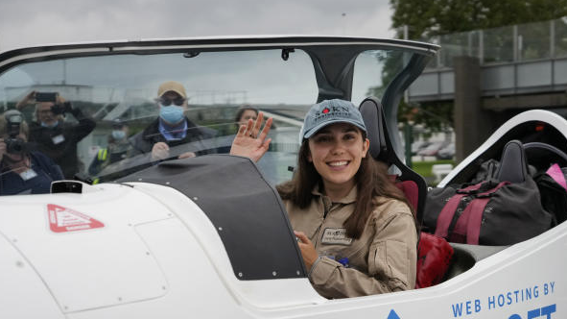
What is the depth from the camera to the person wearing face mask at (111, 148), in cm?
276.2
